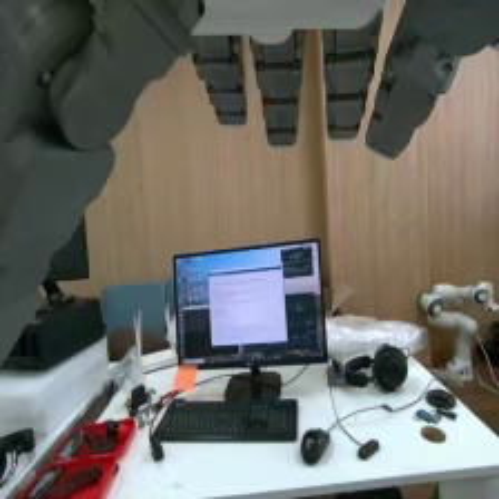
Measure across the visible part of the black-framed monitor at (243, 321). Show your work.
True size ≈ 52.9 cm
Edges: (176, 326), (323, 317)
Apparent size = √((323 − 176)² + (326 − 317)²) = 147 px
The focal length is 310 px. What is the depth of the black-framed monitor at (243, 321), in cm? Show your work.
Distance = focal length × true size / apparent size = 310 × 52.9 / 147 = 111.6 cm
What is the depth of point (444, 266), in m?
2.609
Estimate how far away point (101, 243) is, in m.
2.678
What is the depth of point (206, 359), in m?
1.102
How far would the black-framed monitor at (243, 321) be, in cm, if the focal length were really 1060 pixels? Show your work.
Distance = focal length × true size / apparent size = 1060 × 52.9 / 147 = 381.5 cm
